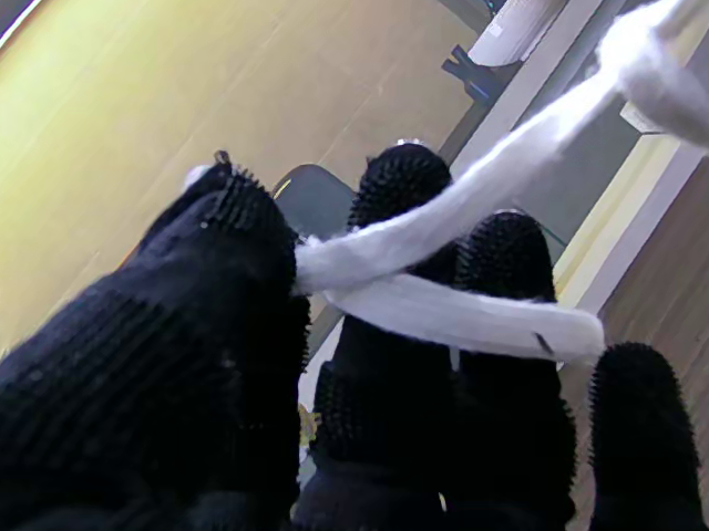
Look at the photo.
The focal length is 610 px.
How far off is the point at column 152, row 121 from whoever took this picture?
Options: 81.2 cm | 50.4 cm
50.4 cm
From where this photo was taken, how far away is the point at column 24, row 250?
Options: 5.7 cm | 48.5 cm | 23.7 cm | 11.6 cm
48.5 cm
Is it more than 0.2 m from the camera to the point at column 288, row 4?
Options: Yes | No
Yes
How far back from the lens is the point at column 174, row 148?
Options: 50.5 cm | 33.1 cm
50.5 cm
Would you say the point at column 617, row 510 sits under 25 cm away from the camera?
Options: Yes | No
Yes
